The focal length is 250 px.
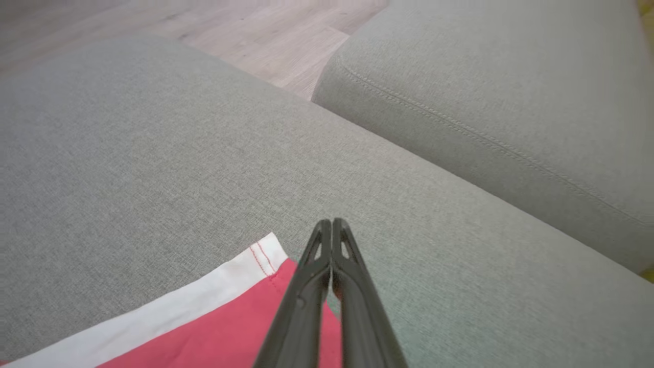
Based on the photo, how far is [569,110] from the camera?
320mm

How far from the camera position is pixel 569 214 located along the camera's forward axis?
290 millimetres

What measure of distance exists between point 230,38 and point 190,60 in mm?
940

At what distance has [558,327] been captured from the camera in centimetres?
15.8

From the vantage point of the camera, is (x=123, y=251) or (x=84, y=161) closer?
(x=123, y=251)

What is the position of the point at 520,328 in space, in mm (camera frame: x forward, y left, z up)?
(156, -123, -79)

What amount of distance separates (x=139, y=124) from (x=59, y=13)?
178.0 centimetres

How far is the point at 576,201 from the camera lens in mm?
290

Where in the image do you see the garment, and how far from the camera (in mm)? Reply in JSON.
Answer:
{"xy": [230, 332], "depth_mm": 147}

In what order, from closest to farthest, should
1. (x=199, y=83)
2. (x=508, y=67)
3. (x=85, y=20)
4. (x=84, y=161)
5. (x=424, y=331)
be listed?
(x=424, y=331) < (x=84, y=161) < (x=199, y=83) < (x=508, y=67) < (x=85, y=20)

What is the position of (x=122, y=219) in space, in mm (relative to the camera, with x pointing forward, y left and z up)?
(188, 156, -11)

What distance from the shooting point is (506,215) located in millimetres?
210

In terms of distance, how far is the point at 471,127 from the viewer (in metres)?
0.331

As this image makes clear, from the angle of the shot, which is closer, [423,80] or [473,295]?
[473,295]

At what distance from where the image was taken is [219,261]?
0.172 metres

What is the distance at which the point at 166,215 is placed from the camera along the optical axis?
190mm

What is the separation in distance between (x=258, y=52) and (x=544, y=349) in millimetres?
1195

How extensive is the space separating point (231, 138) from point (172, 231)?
0.341 ft
